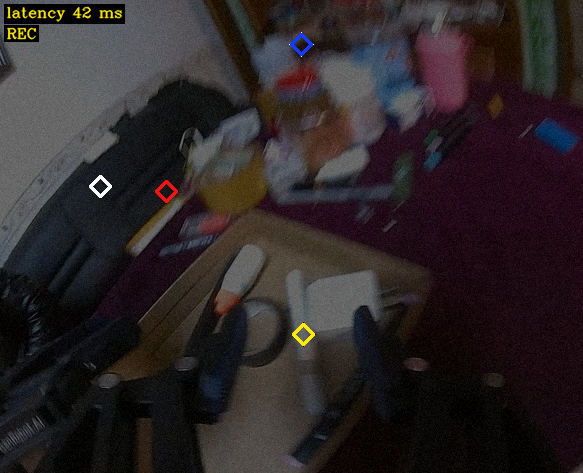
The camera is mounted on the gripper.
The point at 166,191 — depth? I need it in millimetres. 1107
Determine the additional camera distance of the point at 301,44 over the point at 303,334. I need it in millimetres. 881
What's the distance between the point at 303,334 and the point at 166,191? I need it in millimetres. 1106
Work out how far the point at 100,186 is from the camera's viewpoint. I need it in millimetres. 929
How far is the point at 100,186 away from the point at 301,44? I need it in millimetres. 1121
